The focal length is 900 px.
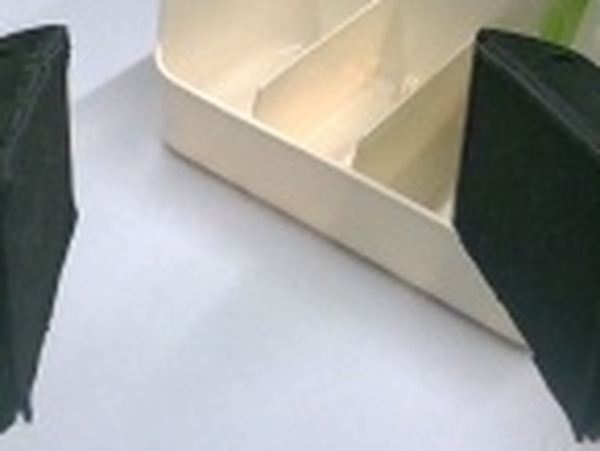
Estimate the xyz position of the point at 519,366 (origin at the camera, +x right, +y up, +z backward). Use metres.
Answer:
(0.088, -0.056, -0.385)

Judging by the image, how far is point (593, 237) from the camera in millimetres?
86

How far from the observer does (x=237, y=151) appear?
0.407 meters

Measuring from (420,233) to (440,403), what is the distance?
6.7cm

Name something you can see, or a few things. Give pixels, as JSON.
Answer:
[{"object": "box", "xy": [308, 142]}]

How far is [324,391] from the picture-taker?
356mm

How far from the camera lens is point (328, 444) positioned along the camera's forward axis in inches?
13.36

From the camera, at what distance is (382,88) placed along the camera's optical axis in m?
0.501

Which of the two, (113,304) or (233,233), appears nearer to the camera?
(113,304)

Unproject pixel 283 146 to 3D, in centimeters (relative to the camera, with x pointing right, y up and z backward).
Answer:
(-0.8, 3.4, -38.7)

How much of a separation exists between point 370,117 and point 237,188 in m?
0.095

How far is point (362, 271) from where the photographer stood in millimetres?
407

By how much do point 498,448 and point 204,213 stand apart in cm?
16.1

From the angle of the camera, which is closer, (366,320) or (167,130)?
(366,320)

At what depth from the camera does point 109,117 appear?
459 mm

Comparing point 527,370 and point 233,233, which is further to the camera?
point 233,233

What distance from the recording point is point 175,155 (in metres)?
0.445

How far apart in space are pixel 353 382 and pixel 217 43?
19.4 centimetres
